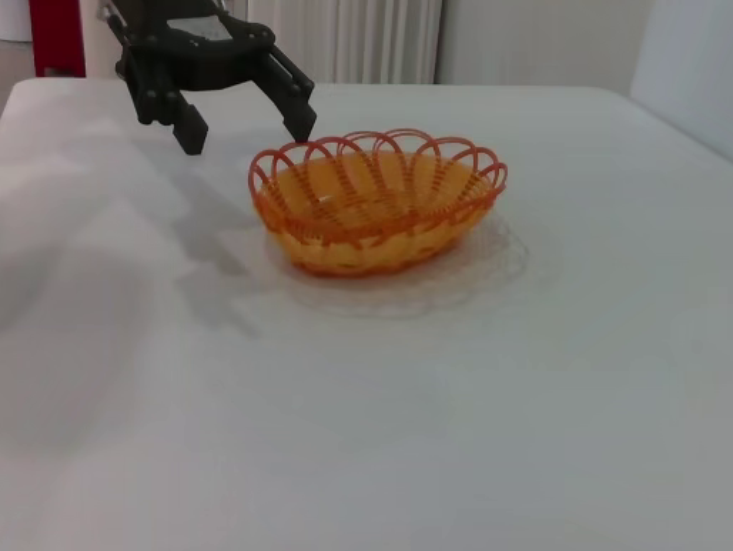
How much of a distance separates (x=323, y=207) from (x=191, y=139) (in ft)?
0.33

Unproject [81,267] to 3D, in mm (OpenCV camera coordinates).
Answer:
(-161, -5, 497)

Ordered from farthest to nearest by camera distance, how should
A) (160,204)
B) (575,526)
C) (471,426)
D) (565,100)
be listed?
(565,100), (160,204), (471,426), (575,526)

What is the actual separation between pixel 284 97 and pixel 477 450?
10.52 inches

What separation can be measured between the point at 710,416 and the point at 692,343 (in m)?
0.07

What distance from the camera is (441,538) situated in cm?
33.2

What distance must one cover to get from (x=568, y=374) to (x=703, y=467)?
0.263ft

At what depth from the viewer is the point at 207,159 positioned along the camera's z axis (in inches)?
25.99

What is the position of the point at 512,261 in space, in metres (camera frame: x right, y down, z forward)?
(0.093, -0.009, 0.544)

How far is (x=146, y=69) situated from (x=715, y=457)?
367 millimetres

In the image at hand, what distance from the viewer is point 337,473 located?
1.182 ft

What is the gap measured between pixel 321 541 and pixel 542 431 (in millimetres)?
121

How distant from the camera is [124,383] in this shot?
40.4cm

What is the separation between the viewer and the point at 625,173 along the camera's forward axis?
2.308 ft

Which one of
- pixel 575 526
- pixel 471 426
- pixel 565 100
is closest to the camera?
pixel 575 526

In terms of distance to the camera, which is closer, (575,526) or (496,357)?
(575,526)

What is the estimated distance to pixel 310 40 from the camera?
1963mm

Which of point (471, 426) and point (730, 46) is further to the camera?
point (730, 46)

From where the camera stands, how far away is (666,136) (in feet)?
2.62

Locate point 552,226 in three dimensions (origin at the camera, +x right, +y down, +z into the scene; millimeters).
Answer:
(130, -34, 598)

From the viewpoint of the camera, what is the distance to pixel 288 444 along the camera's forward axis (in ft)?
1.23

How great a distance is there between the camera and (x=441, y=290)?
50.5cm

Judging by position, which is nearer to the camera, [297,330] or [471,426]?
[471,426]
